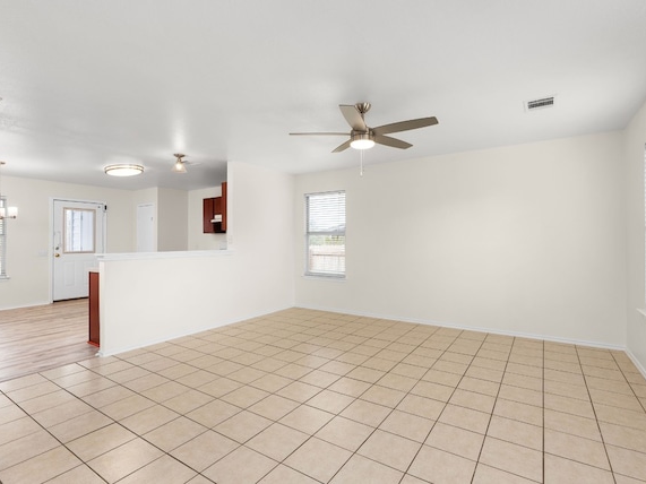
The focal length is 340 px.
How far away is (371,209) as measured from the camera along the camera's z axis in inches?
222

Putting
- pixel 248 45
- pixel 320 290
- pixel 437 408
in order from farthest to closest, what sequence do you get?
pixel 320 290 > pixel 437 408 > pixel 248 45

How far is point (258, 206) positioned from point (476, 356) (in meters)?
3.88

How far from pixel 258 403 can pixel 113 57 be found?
8.94 ft

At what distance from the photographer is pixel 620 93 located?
295cm

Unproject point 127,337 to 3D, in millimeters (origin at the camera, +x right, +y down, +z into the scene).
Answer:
(-2304, 1125, 4023)

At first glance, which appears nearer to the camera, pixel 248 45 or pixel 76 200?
pixel 248 45

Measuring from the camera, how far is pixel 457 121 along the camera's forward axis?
360 cm

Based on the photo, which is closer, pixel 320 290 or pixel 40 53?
pixel 40 53

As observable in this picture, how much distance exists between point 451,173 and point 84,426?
486 centimetres

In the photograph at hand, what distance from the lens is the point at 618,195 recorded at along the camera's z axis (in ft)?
12.9

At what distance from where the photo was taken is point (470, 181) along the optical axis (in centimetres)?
477

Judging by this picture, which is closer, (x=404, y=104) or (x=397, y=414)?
(x=397, y=414)

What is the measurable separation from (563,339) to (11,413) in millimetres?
5525

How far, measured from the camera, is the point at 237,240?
544 cm

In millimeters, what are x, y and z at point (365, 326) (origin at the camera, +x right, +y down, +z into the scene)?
(634, 1248, 5106)

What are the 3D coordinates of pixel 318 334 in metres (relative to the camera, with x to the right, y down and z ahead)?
(-0.06, 1.26, 4.69)

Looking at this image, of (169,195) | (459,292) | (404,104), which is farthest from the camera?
(169,195)

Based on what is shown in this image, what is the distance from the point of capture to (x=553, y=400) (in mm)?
2751

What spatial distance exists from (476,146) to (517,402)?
3117mm

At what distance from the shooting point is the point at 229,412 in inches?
101

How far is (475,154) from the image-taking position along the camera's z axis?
472 centimetres

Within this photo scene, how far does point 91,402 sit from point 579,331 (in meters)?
5.12
